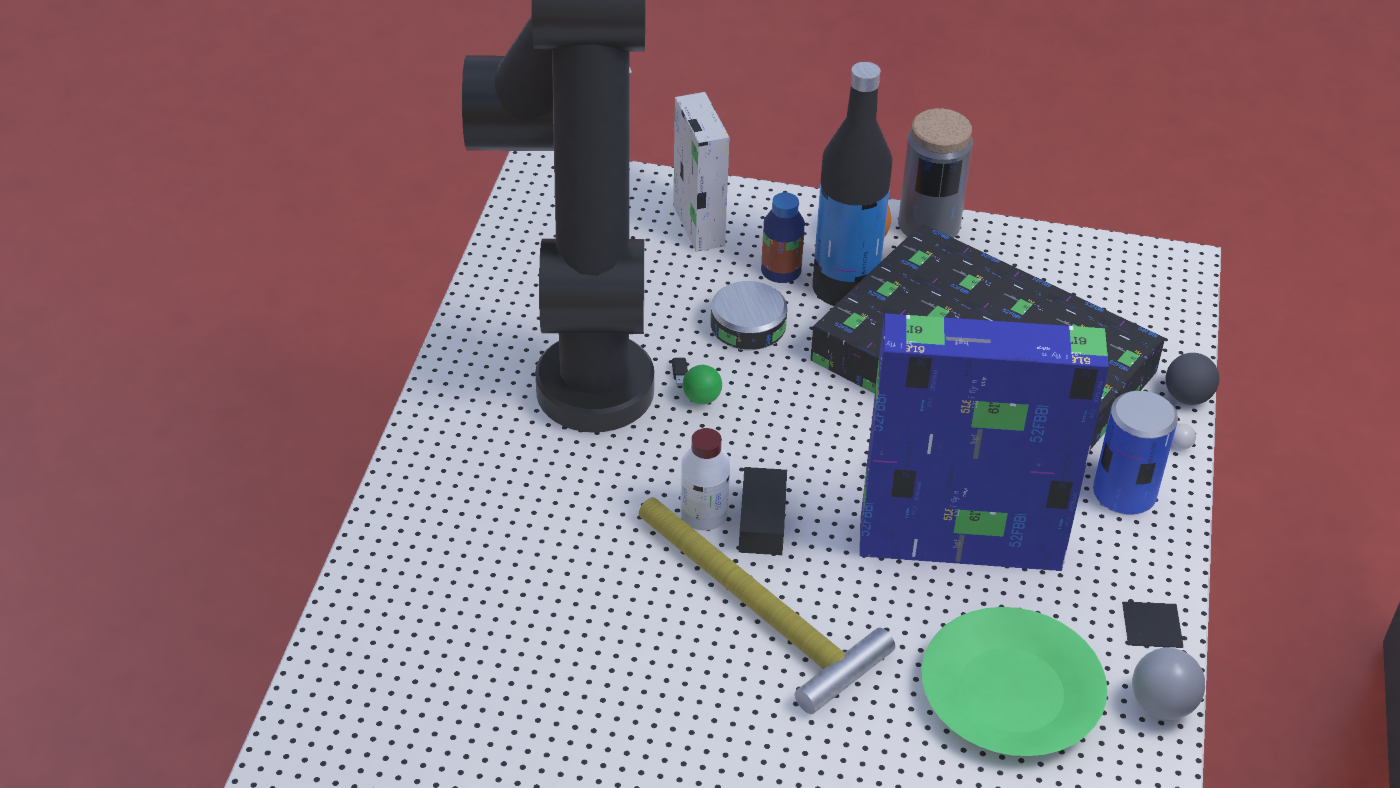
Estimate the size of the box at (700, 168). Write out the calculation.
Real size ≈ 18.3 cm
Endpoints: (699, 250), (702, 92)
Size in pixels = sqrt((702 - 699)^2 + (250 - 92)^2) = 158 px
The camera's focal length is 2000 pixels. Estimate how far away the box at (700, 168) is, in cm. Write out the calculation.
Depth = focal length * real size / size in pixels = 2000 * 18.3 / 158 = 231.6 cm
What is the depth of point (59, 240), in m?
3.337
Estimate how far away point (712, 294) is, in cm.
228.4
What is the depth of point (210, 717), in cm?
265.8
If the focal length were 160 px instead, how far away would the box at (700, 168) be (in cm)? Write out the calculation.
Depth = focal length * real size / size in pixels = 160 * 18.3 / 158 = 18.5 cm
